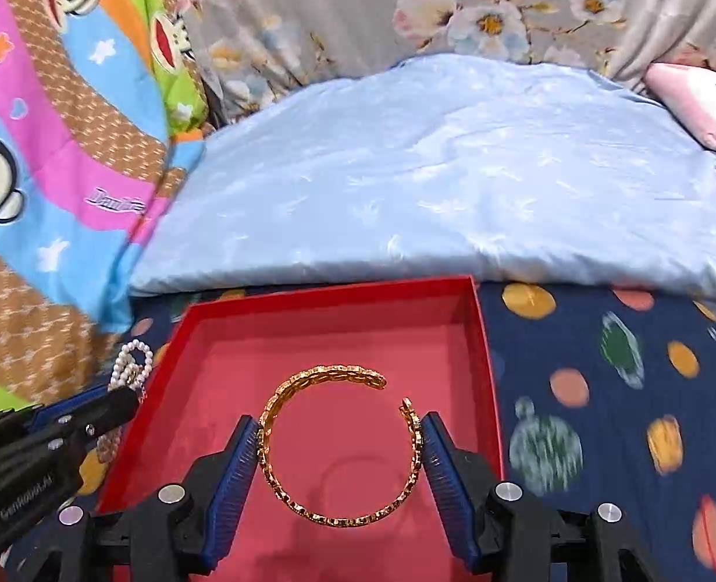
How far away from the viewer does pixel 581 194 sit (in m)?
0.338

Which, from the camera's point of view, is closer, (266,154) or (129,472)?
(129,472)

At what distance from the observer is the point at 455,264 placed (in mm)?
297

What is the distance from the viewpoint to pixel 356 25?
2.588 feet

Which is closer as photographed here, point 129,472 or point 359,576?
point 359,576

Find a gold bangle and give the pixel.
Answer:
(338, 450)

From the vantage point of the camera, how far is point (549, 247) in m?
0.280

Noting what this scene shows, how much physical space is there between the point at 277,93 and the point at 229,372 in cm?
98.6

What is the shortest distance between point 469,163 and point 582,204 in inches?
6.03

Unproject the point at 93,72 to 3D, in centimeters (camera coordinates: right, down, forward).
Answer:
(-50.9, -46.3, 47.4)

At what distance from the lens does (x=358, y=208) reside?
0.381 m

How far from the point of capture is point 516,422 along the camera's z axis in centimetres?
20.8

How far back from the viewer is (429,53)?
2.727 feet

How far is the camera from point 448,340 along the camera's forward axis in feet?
0.886

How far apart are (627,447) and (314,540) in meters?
0.211

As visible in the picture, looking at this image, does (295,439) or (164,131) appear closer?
(295,439)

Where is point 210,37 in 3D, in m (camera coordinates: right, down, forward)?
(-0.400, -0.742, 0.779)

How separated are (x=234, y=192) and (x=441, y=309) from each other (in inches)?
13.96
